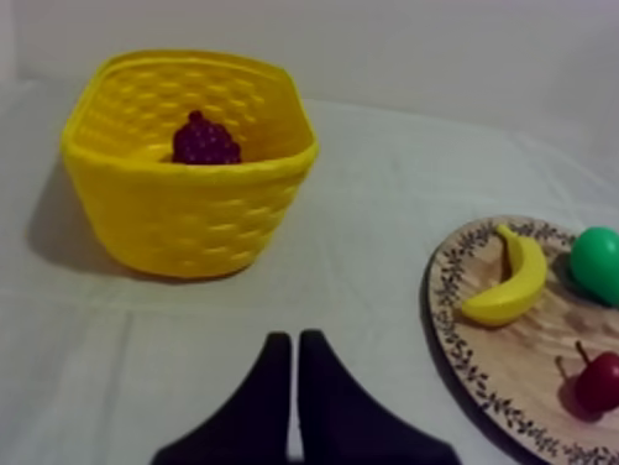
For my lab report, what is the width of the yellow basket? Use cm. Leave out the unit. 17.6
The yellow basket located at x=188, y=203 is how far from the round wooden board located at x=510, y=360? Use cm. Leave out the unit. 28.6
